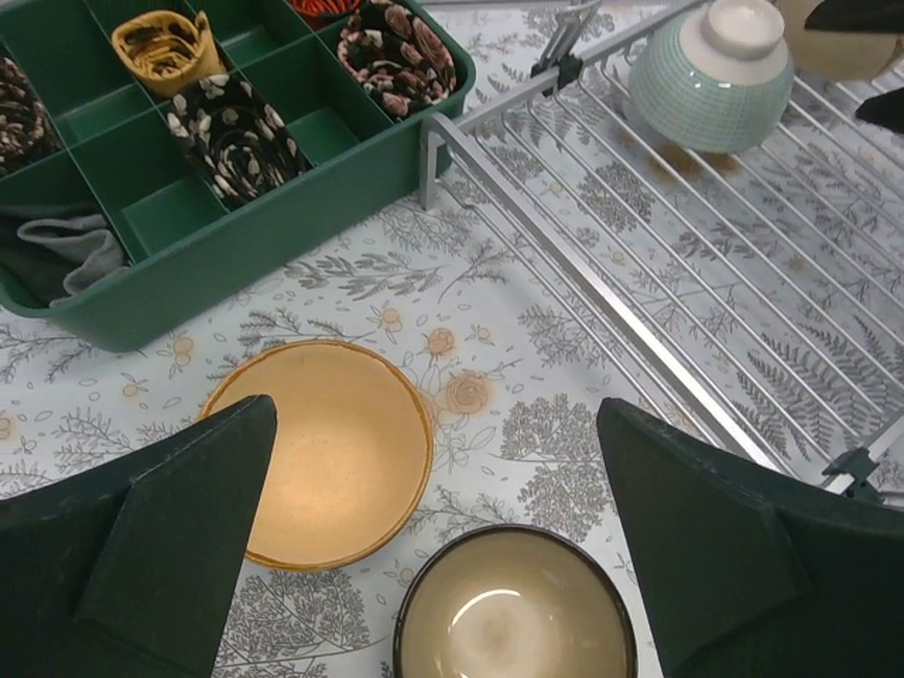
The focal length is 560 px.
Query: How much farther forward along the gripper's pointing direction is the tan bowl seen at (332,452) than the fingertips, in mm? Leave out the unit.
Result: 49
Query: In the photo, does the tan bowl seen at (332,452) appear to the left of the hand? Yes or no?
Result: yes
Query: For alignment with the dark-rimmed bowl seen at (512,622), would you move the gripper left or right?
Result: right
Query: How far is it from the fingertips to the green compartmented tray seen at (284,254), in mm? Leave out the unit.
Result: 256
